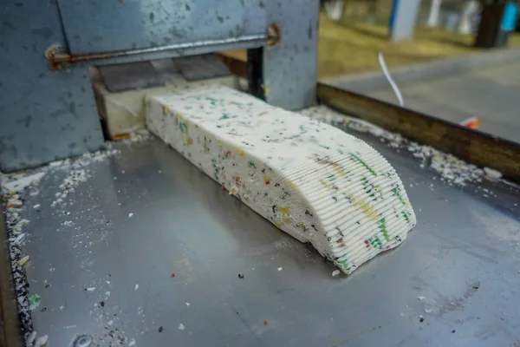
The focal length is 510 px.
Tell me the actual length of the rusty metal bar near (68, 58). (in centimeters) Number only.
20.9
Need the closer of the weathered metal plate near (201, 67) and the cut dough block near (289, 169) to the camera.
cut dough block
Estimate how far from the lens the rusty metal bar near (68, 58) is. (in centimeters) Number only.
48.6
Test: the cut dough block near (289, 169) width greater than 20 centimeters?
No
